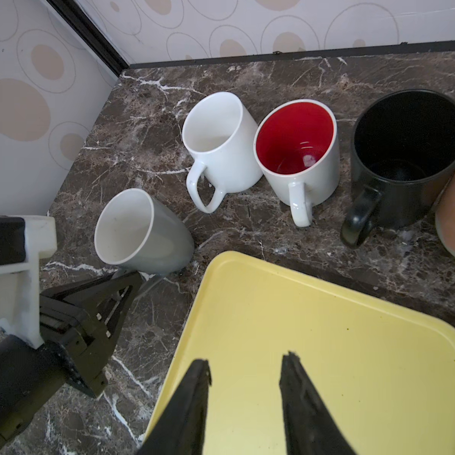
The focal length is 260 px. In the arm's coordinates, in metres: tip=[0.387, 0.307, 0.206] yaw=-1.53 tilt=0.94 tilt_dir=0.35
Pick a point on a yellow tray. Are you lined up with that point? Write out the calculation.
Yellow tray: at (390, 364)
Going straight down, the gripper lands at: (315, 353)
Error right in the image ≈ 0.065 m
Error up in the image ≈ -0.008 m
Image right, in the arm's axes = (cos(yaw), sin(yaw)) = (cos(-1.53), sin(-1.53)) = (0.041, -0.999)
Image up, in the arm's axes = (-sin(yaw), cos(yaw)) = (0.999, 0.041)
Move = error right × image right + error up × image up = 0.065 × (0.041, -0.999) + (-0.008) × (0.999, 0.041) = (-0.005, -0.065) m
Target = tip + move = (0.387, 0.307) + (-0.005, -0.065) = (0.382, 0.242) m
Distance to move = √((-0.005)² + (-0.065)²) = 0.065 m
Lined up (within 0.02 m)? 0.065 ≥ 0.02, so no
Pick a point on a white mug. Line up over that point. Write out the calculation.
White mug: at (218, 130)
Going straight down, the gripper lands at: (315, 353)
Error right in the image ≈ -0.086 m
Error up in the image ≈ 0.245 m
Image right, in the arm's axes = (cos(yaw), sin(yaw)) = (cos(-1.53), sin(-1.53)) = (0.041, -0.999)
Image up, in the arm's axes = (-sin(yaw), cos(yaw)) = (0.999, 0.041)
Move = error right × image right + error up × image up = -0.086 × (0.041, -0.999) + 0.245 × (0.999, 0.041) = (0.241, 0.096) m
Target = tip + move = (0.387, 0.307) + (0.241, 0.096) = (0.628, 0.403) m
Distance to move = √(0.241² + 0.096²) = 0.259 m
Lined up before the move (within 0.02 m)? 0.259 ≥ 0.02, so no
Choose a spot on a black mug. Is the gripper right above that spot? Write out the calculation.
Black mug: at (410, 138)
Going straight down, the gripper lands at: (315, 353)
Error right in the image ≈ 0.116 m
Error up in the image ≈ 0.176 m
Image right, in the arm's axes = (cos(yaw), sin(yaw)) = (cos(-1.53), sin(-1.53)) = (0.041, -0.999)
Image up, in the arm's axes = (-sin(yaw), cos(yaw)) = (0.999, 0.041)
Move = error right × image right + error up × image up = 0.116 × (0.041, -0.999) + 0.176 × (0.999, 0.041) = (0.181, -0.109) m
Target = tip + move = (0.387, 0.307) + (0.181, -0.109) = (0.568, 0.198) m
Distance to move = √(0.181² + (-0.109)²) = 0.211 m
Lined up (within 0.02 m)? 0.211 ≥ 0.02, so no
